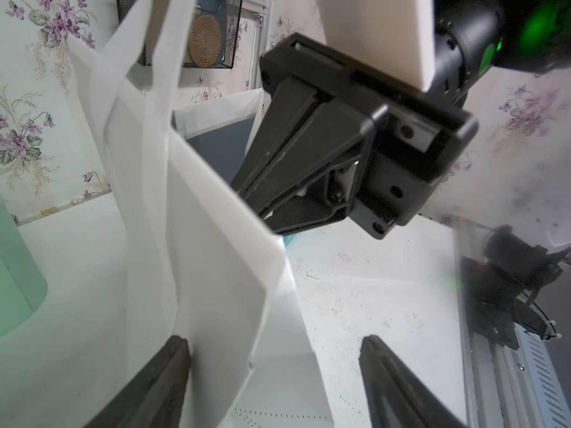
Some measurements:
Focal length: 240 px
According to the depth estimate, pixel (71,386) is 25 cm from the camera.
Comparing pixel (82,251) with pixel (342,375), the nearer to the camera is pixel (342,375).
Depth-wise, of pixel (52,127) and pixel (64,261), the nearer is pixel (64,261).
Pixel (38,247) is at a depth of 37 cm.
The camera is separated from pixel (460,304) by 46 cm.
